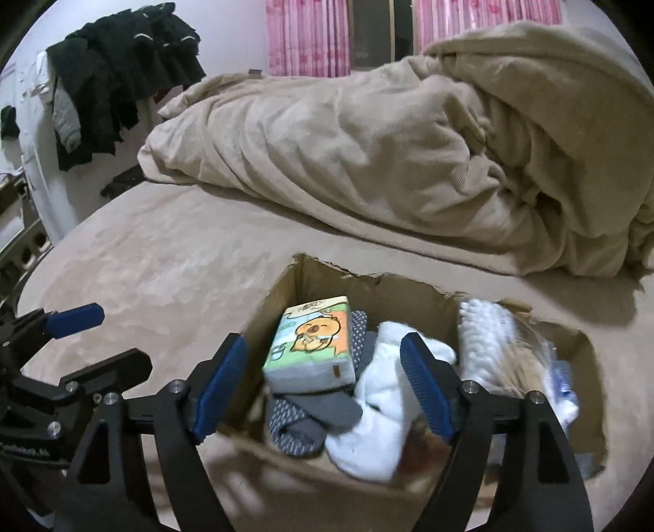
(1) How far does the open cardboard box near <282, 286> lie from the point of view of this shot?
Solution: Roughly 161 millimetres from the viewpoint.
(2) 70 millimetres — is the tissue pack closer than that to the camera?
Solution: nope
